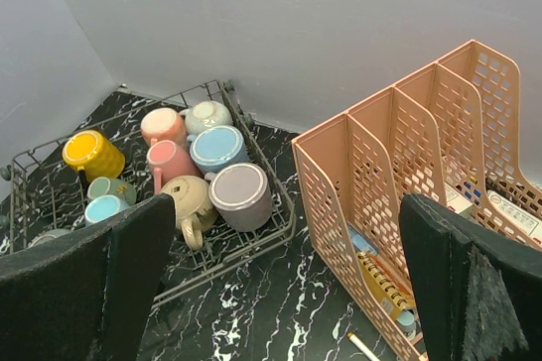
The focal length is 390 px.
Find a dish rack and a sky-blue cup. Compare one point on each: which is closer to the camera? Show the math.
Dish rack: pixel (48, 199), depth ~ 81.1 cm
Sky-blue cup: pixel (218, 148), depth ~ 73.0 cm
Comparison: 73.0 < 81.1
Closer to the camera: sky-blue cup
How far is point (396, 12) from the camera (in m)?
0.611
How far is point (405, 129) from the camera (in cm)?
55.4
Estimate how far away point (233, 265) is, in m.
0.679
